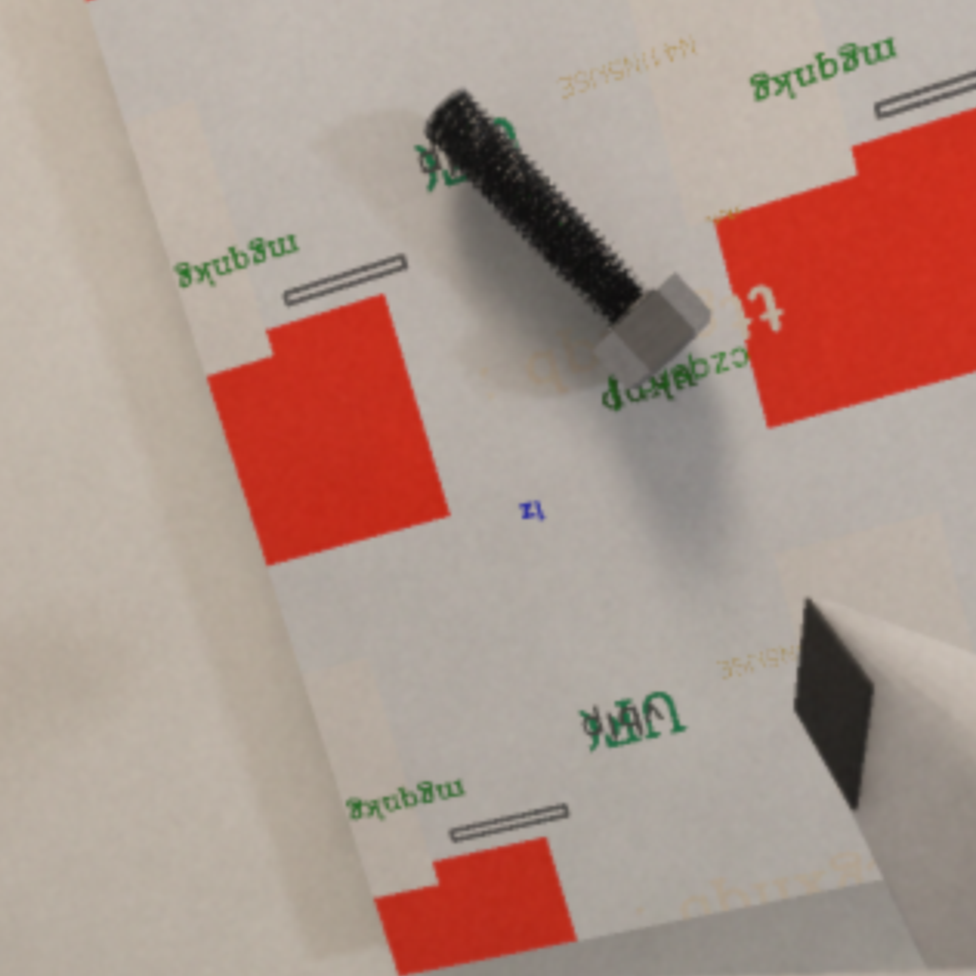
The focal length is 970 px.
fingertips to the bolt, forward component along the tool axis only?
(A) 5.4 centimeters
(B) 8.3 centimeters
A
How far ahead along the tool axis is pixel <616, 205> from the TCP?
(A) 6.6 centimeters
(B) 4.5 centimeters
A
Is the book less than 3 centimeters from where the fingers end?
(A) Yes
(B) No
B
What left-right shift would put the TCP in line with pixel <616, 205>?
(A) 3.6 centimeters to the left
(B) 3.6 centimeters to the right
B
